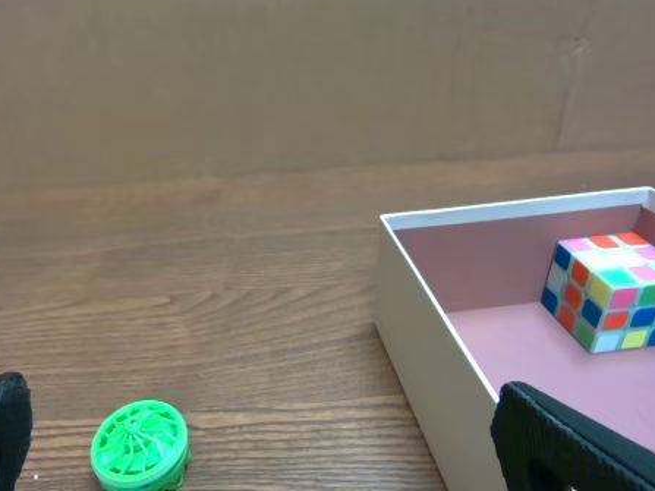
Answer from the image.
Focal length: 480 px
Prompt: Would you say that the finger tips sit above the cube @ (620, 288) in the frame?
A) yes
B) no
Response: B) no

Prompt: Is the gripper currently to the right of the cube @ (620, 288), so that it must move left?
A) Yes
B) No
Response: B) No

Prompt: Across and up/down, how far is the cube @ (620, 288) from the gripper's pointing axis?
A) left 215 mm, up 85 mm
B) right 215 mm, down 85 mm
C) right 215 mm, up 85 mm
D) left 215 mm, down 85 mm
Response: B) right 215 mm, down 85 mm

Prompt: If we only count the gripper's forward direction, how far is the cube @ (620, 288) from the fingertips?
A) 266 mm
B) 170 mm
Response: B) 170 mm

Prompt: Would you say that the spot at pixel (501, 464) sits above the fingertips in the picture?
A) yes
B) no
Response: B) no

